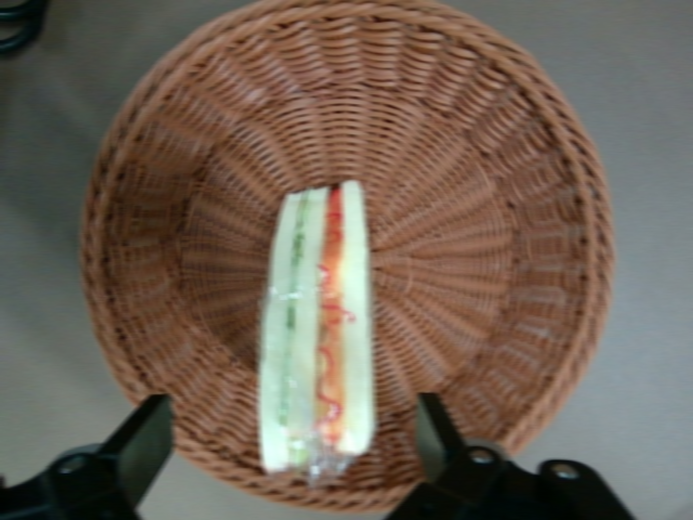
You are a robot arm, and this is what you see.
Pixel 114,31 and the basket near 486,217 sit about 26.1 cm from each other.
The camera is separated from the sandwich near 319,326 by 19.6 cm.
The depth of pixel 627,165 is 27.6 cm.
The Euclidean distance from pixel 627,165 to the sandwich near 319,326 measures 23.3 cm.
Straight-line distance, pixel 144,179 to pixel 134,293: 6.7 cm.
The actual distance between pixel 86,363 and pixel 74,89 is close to 18.5 cm.
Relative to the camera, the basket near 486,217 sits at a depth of 26.2 cm.
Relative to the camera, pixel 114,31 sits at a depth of 26.2 cm.
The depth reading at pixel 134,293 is 24.8 cm.
